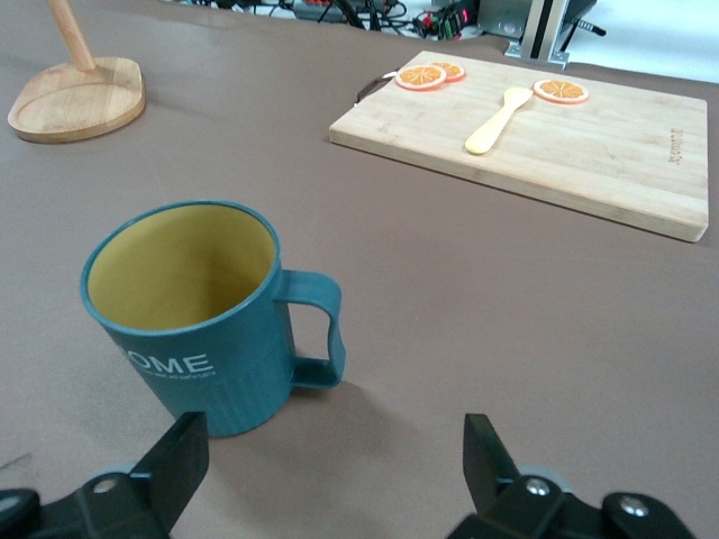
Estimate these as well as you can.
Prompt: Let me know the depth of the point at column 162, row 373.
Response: 18.0cm

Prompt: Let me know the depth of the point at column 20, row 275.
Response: 31.6cm

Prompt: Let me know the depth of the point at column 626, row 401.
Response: 24.0cm

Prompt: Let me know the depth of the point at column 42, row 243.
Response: 34.1cm

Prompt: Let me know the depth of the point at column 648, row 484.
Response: 21.0cm

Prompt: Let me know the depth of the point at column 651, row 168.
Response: 37.3cm

